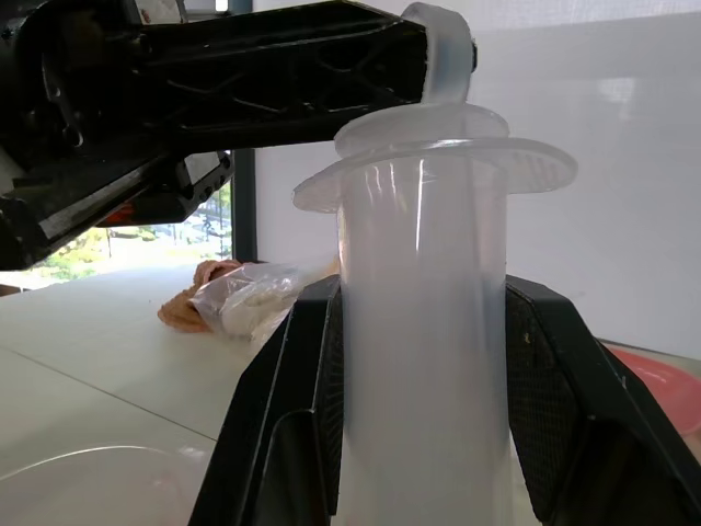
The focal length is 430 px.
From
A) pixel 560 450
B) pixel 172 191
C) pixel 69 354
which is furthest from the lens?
pixel 69 354

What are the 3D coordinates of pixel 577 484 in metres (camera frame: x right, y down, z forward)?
(0.032, 0.031, 0.060)

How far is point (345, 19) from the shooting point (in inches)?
3.57

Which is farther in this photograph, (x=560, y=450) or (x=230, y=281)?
(x=230, y=281)

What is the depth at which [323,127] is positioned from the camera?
0.329ft

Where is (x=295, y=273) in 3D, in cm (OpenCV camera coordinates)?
(-5.9, 1.4, 50.8)

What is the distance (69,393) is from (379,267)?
417mm

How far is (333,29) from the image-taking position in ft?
0.300

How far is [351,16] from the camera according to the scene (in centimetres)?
9.0

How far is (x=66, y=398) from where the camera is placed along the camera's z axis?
1.257 ft

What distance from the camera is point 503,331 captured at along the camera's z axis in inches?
3.29

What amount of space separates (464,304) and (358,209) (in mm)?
27

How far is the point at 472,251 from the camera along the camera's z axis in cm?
8.1

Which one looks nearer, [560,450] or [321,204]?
[560,450]

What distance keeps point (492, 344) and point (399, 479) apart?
0.101 ft

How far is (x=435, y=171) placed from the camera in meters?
0.080

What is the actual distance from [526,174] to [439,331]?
3.6 centimetres

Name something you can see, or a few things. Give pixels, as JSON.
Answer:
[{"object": "clear barrel", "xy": [422, 329]}]
